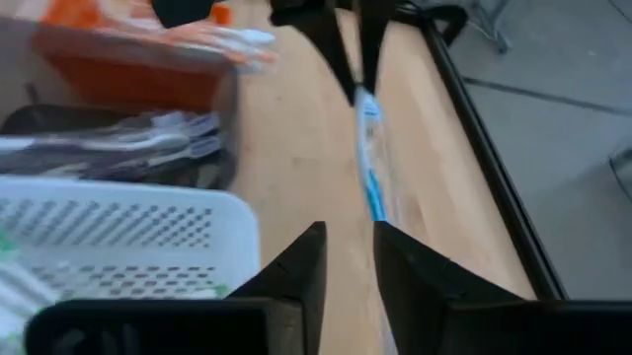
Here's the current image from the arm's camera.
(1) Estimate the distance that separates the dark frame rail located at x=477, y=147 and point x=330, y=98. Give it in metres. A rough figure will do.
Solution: About 0.20 metres, straight-line.
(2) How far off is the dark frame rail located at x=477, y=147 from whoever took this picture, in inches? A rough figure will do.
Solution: The dark frame rail located at x=477, y=147 sits about 16 inches away.
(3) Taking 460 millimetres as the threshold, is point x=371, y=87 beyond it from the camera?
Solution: no
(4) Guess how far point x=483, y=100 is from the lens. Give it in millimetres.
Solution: The depth is 2054 millimetres.
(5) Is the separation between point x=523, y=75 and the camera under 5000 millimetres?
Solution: yes
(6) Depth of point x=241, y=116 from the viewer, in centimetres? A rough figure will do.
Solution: Close to 34 centimetres.
